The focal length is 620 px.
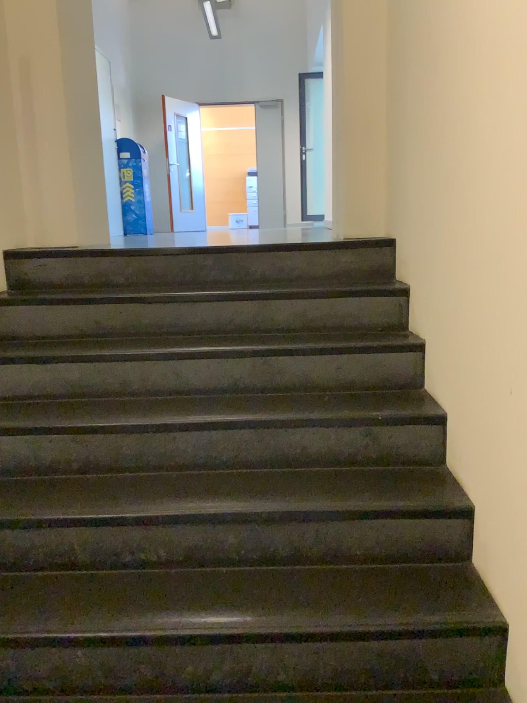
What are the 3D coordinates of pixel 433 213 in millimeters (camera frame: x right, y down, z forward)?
(534, -433, 1943)

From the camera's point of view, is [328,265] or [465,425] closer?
[465,425]

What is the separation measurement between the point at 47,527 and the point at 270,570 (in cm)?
63

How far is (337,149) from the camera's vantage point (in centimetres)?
286

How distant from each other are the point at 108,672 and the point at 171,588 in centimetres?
24

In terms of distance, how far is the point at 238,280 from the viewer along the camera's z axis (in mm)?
2557

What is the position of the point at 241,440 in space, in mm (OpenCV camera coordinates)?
(-67, 273, 1913)

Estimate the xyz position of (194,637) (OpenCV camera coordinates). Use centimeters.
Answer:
(-16, 67, 147)

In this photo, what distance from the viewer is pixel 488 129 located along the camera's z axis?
4.64ft

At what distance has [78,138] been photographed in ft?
9.81

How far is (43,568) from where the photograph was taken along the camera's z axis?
1.71 metres

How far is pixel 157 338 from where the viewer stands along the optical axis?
2.36 metres

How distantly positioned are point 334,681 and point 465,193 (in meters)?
1.25

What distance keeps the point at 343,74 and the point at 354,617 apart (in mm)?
2274

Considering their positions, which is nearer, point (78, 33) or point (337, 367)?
point (337, 367)

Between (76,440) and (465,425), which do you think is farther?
(76,440)

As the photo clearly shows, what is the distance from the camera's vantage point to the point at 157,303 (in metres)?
2.44

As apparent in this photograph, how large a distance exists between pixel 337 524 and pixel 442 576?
0.97 ft

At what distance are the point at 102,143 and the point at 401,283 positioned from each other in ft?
5.90

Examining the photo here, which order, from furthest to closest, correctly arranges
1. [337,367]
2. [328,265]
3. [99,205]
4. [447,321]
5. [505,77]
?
1. [99,205]
2. [328,265]
3. [337,367]
4. [447,321]
5. [505,77]

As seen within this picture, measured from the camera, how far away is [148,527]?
5.62 feet

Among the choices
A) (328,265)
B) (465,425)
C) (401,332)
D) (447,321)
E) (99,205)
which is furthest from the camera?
(99,205)

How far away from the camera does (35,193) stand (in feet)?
9.05
